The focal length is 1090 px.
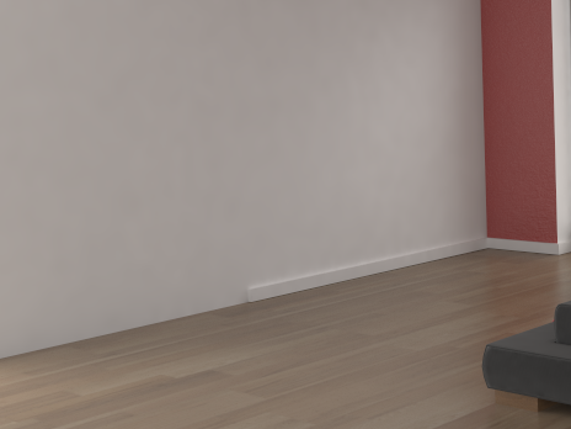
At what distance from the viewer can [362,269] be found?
5.76 meters

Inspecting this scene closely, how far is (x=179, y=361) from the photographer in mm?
4201

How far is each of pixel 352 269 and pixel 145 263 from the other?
4.23ft

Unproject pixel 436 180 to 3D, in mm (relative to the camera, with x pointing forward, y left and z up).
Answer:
(6168, -856, 191)

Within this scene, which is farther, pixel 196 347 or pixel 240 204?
pixel 240 204

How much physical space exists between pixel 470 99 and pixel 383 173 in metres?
0.88

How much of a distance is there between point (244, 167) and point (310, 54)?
70 cm

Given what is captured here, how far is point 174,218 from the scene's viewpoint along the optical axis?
4925mm

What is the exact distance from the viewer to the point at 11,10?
170 inches

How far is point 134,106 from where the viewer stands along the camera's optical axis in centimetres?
474

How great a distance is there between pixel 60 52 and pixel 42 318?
107 cm

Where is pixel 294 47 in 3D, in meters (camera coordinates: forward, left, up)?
(5.36, -0.04, 0.82)

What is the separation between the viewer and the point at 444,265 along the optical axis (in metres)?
5.98

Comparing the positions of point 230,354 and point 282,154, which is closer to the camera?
point 230,354

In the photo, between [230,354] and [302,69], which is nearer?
[230,354]

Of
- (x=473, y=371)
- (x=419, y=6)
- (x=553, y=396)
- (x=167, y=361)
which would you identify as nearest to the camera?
(x=553, y=396)

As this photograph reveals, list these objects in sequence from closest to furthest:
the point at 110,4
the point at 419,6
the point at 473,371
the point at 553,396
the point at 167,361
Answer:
the point at 553,396 < the point at 473,371 < the point at 167,361 < the point at 110,4 < the point at 419,6

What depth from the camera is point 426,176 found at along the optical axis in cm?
611

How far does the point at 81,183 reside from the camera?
4591mm

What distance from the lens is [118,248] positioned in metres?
4.74

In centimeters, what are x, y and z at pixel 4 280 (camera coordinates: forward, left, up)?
(439, 108, -25)

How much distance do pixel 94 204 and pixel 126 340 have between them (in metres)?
0.58

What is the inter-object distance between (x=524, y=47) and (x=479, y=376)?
293cm
